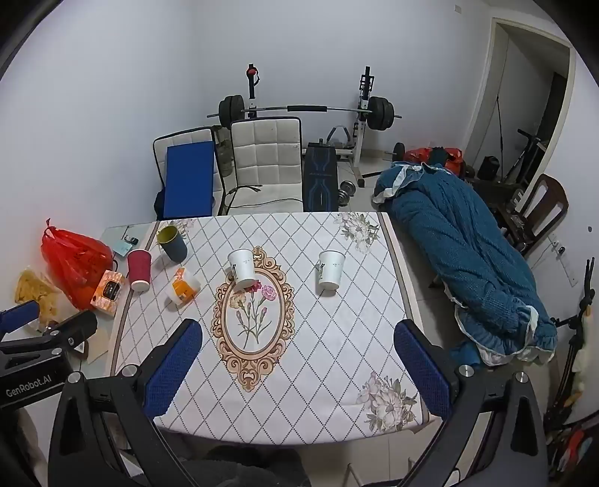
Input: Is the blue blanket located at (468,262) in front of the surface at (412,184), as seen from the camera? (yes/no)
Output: Yes.
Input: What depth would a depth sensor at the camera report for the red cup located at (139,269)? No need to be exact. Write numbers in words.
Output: Sixty centimetres.
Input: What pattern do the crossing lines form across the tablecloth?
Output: A diamond lattice
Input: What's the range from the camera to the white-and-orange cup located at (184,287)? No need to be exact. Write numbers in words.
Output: Fifty-seven centimetres.
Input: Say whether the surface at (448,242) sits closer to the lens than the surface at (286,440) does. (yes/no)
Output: No.
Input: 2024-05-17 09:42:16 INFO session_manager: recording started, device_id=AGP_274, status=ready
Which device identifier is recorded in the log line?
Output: The device identifier recorded in the log line is AGP_274.
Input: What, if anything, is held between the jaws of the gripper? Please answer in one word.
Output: Nothing
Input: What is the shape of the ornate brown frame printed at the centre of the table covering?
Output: The ornate brown frame is oval in shape.
